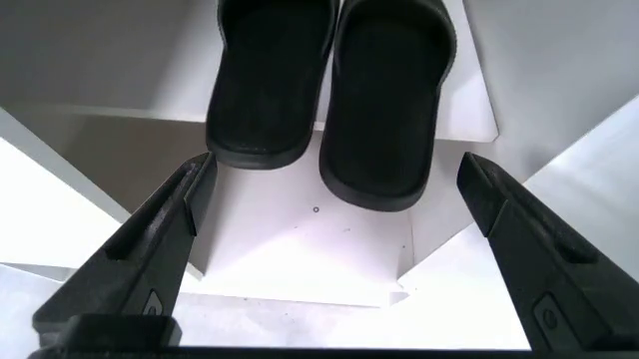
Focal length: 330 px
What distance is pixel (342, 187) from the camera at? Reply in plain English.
The distance between the lens and pixel (342, 187) is 211 millimetres.

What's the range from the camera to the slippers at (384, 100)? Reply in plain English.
The picture puts the slippers at (384, 100) at a depth of 227 millimetres.

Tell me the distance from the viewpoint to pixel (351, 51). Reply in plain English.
In camera coordinates, pixel (351, 51) has a depth of 235 millimetres.

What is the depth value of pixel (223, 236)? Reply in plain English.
Pixel (223, 236) sits 466 millimetres from the camera.

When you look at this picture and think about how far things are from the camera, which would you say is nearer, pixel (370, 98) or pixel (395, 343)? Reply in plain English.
Comparing how far pixel (370, 98) and pixel (395, 343) are from the camera, the nearer is pixel (370, 98).

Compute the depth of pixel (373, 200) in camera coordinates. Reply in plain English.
The camera's distance to pixel (373, 200) comes out to 209 millimetres.

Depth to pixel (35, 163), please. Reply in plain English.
Along the camera's viewing axis, pixel (35, 163) is 150 millimetres out.

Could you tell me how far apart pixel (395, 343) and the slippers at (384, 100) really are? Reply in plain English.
Measured in 3D, the distance from pixel (395, 343) to the slippers at (384, 100) is 456 millimetres.

